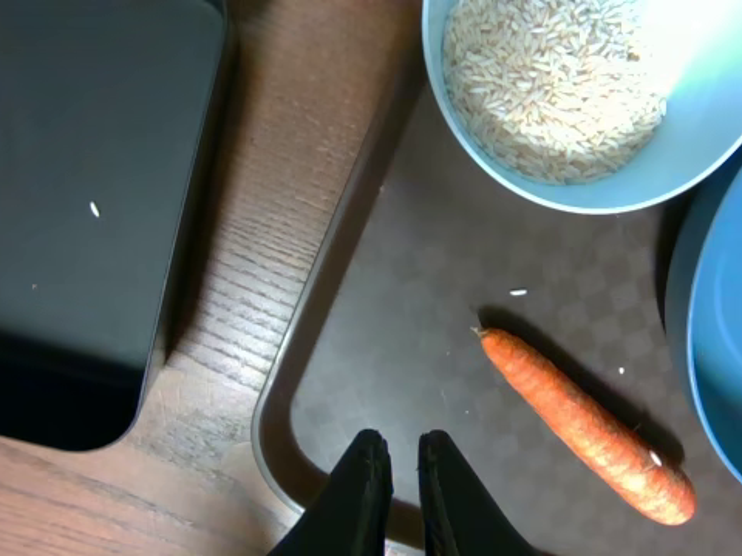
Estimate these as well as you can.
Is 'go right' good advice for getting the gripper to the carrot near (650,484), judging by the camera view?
yes
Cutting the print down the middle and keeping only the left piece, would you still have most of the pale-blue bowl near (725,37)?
no
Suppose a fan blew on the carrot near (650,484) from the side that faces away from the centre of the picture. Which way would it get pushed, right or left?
left
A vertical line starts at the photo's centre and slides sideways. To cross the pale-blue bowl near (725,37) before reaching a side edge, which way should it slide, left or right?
right
